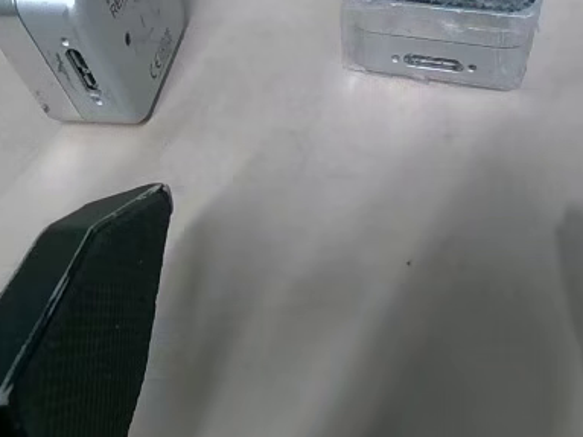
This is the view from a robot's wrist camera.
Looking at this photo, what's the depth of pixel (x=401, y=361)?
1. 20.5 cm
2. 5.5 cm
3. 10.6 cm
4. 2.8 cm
3.
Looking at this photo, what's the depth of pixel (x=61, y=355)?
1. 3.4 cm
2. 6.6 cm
2.
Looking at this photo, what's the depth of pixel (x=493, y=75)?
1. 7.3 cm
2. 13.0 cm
2.
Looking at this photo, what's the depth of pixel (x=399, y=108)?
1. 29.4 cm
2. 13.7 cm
2.
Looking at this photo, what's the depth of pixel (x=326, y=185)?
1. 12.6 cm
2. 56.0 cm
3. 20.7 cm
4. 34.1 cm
1.
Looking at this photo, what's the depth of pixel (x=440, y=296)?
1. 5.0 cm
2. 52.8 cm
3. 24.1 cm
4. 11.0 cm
4.
